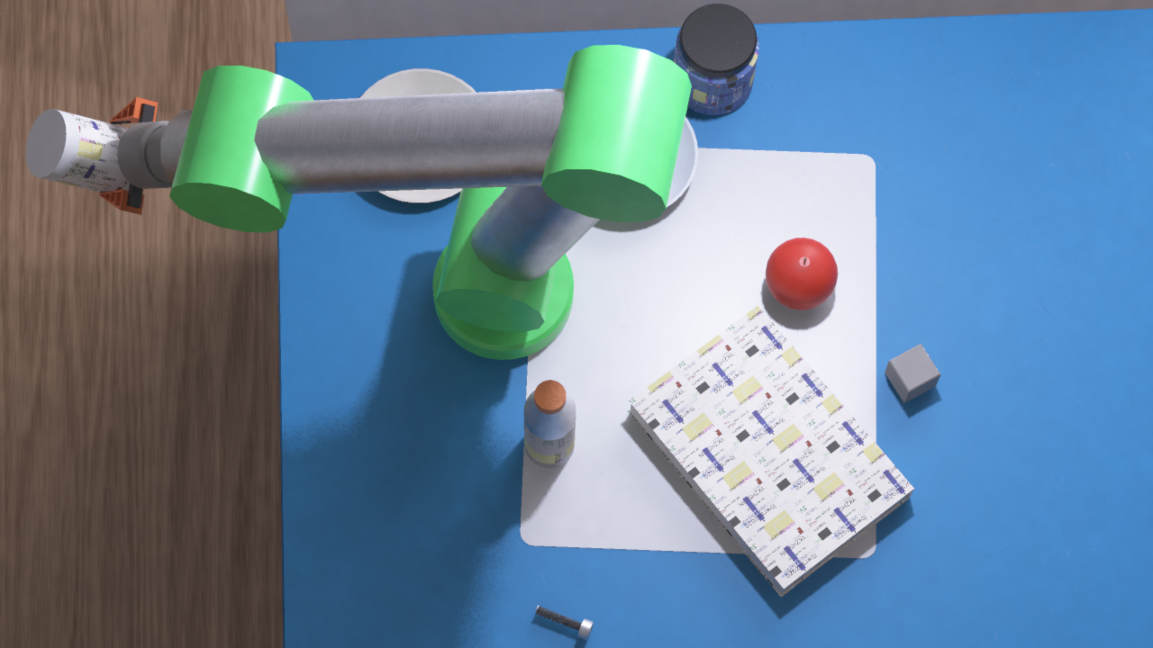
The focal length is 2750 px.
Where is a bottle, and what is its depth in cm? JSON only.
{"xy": [549, 425], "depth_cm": 260.8}
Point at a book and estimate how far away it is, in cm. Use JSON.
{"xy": [769, 450], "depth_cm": 269.5}
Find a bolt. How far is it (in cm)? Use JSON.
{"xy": [567, 622], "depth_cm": 265.5}
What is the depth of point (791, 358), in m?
2.728
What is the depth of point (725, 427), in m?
2.702
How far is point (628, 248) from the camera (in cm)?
280.1
